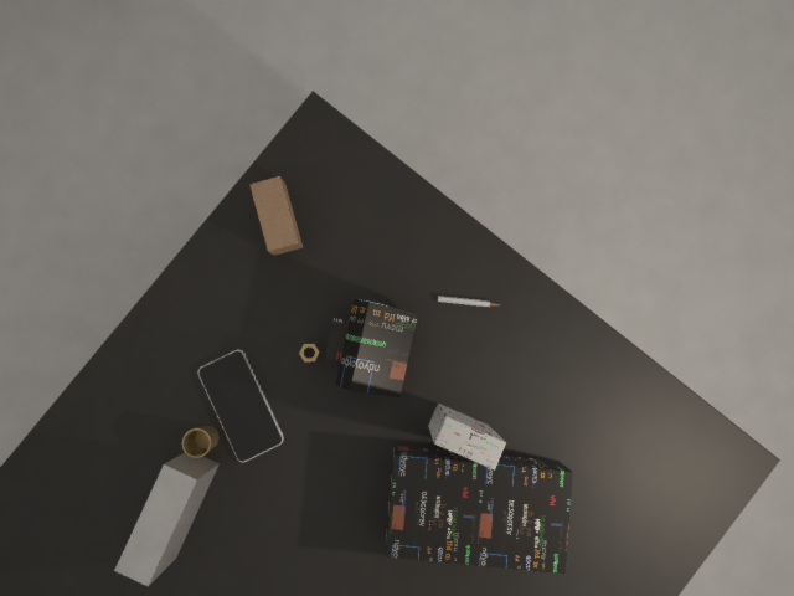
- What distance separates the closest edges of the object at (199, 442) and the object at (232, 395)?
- 0.4 inches
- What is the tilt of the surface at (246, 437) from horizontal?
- 0 degrees
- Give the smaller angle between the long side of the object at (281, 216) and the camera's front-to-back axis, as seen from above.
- 17 degrees
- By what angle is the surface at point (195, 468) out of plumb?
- 0 degrees
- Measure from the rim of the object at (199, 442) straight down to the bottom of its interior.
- 1.6 inches
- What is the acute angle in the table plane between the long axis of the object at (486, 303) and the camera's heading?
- 85 degrees
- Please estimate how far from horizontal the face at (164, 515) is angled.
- 0 degrees
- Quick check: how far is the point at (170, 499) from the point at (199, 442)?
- 4.3 inches
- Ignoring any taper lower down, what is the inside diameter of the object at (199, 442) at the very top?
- 1.4 inches
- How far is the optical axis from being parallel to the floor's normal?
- 4 degrees
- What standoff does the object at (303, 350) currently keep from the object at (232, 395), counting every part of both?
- 2.9 inches
